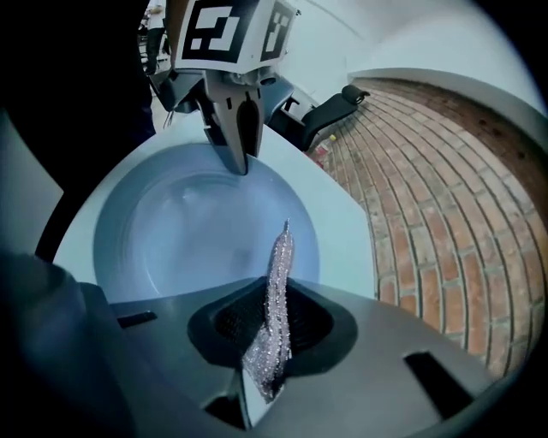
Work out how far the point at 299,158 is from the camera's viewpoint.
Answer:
0.316 metres
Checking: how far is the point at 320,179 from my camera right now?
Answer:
0.336 metres
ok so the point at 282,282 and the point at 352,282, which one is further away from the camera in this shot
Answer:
the point at 352,282
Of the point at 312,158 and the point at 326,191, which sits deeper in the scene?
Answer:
the point at 312,158
